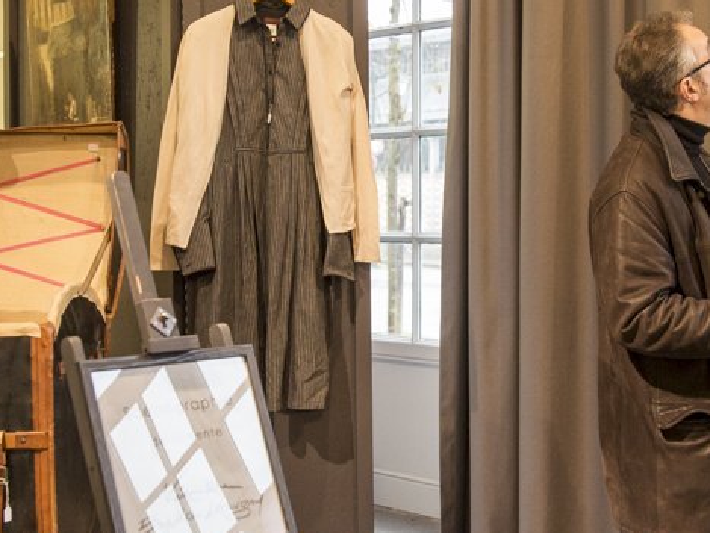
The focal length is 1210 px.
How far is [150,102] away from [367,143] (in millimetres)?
776

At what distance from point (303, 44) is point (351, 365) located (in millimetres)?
834

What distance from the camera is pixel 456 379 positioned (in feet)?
11.9

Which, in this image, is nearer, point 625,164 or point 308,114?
point 625,164

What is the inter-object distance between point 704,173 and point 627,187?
19 cm

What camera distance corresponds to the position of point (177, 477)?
1.46 m

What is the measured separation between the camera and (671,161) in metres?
2.15

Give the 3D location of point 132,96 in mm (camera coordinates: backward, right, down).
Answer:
(-3693, -662, -514)

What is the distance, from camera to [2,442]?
2095 millimetres

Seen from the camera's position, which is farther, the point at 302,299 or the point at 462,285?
the point at 462,285

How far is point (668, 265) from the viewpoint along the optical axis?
2106 mm

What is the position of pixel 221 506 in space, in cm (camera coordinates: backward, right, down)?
(-148, -16, 29)

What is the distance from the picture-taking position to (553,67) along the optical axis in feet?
10.7

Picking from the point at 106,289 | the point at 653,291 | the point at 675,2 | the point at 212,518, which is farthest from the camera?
the point at 675,2

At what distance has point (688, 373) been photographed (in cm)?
212

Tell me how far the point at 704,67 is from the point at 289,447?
4.91 ft

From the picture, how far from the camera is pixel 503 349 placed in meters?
3.40

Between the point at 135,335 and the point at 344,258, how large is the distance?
41.8 inches

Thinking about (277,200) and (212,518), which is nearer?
(212,518)

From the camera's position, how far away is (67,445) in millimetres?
2206

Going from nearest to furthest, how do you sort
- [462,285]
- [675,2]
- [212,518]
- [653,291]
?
1. [212,518]
2. [653,291]
3. [675,2]
4. [462,285]

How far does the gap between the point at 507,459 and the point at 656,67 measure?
1.52m

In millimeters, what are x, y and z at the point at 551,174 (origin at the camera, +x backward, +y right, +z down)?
(-3261, 540, -251)
